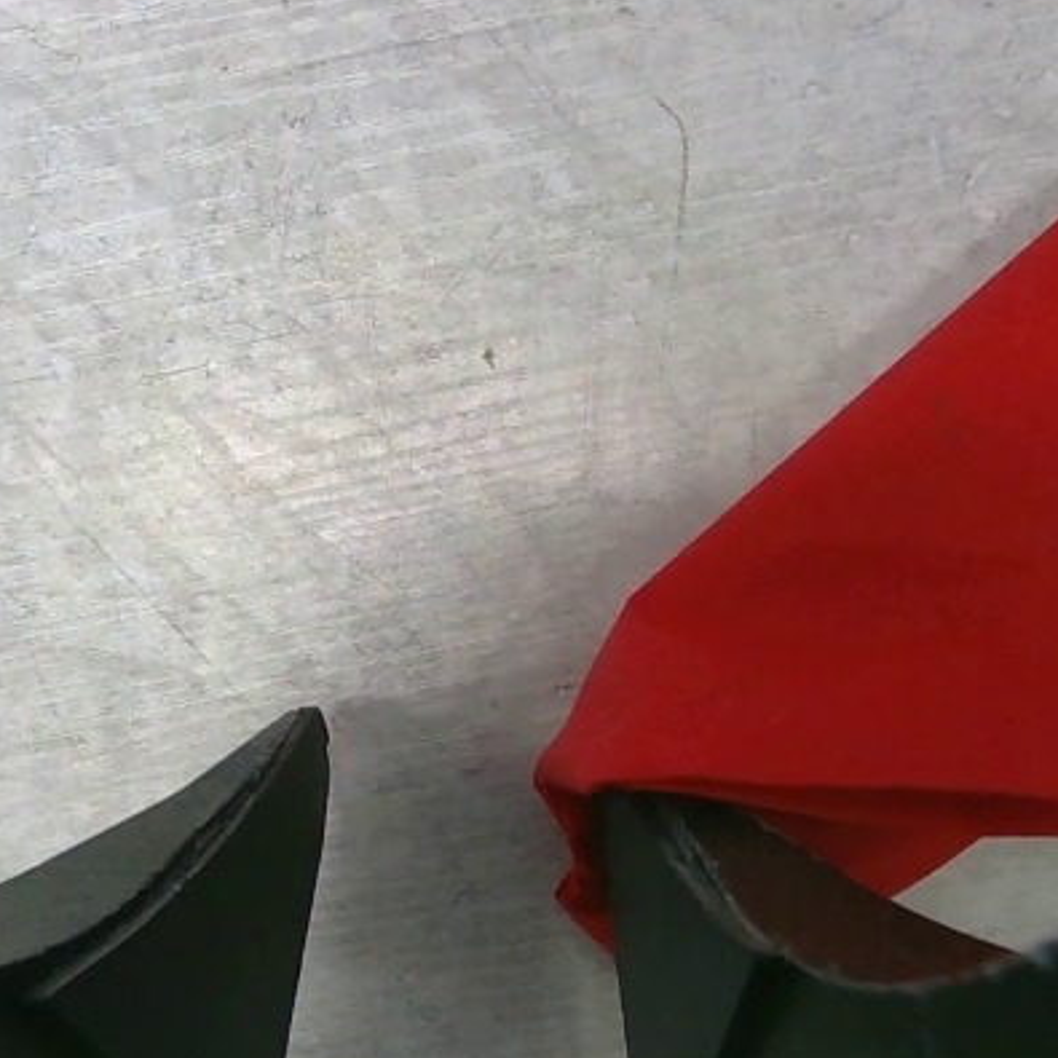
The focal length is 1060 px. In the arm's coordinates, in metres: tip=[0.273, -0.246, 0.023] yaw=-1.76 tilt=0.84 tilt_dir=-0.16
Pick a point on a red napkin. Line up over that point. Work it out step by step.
Red napkin: pixel (1045, 598)
Going straight down, the gripper lands at: (469, 724)
Offset right in the picture ≈ 0.073 m
Offset up in the picture ≈ 0.020 m
Picture right, in the arm's axes = (cos(yaw), sin(yaw)) = (cos(-1.76), sin(-1.76)) = (-0.188, -0.982)
Picture up, in the arm's axes = (-sin(yaw), cos(yaw)) = (0.982, -0.188)
Move = offset right × picture right + offset up × picture up = 0.073 × (-0.188, -0.982) + 0.020 × (0.982, -0.188) = (0.006, -0.075) m
Goal = tip + move = (0.273, -0.246) + (0.006, -0.075) = (0.279, -0.321) m
Distance to move = √(0.006² + (-0.075)²) = 0.075 m
Lined up already (within 0.02 m)? 0.075 ≥ 0.02, so no
